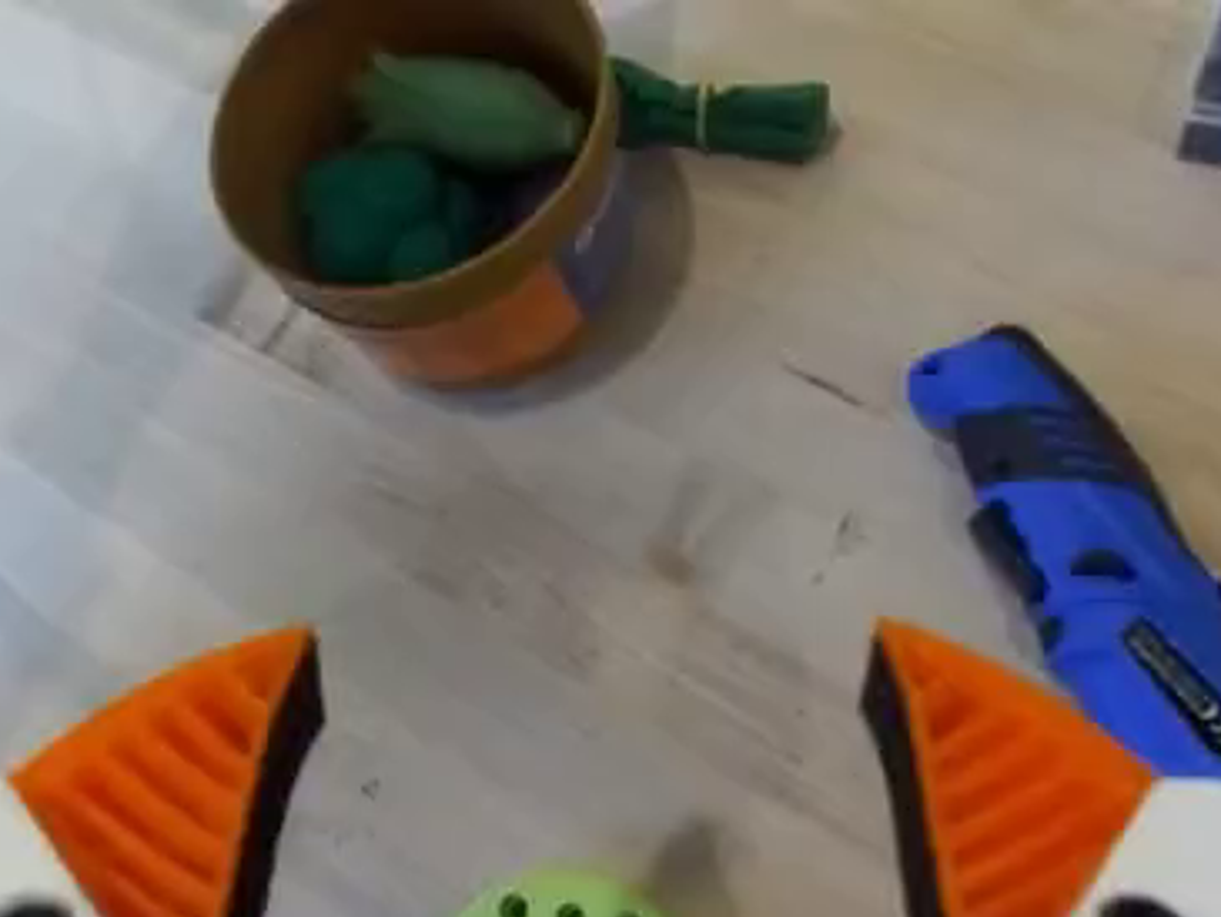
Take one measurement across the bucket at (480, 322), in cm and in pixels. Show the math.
Real span ≈ 13.9 cm
Edges: (215, 194), (623, 194)
Span in the image = 623 - 215 = 408 px
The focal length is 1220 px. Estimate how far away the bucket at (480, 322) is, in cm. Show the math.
Depth = focal length * real span / span in the image = 1220 * 13.9 / 408 = 41.6 cm
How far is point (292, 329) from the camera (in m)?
0.502
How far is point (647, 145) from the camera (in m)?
0.480
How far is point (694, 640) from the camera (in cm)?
42.1
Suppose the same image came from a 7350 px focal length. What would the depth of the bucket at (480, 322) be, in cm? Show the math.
Depth = focal length * real span / span in the image = 7350 * 13.9 / 408 = 250.4 cm
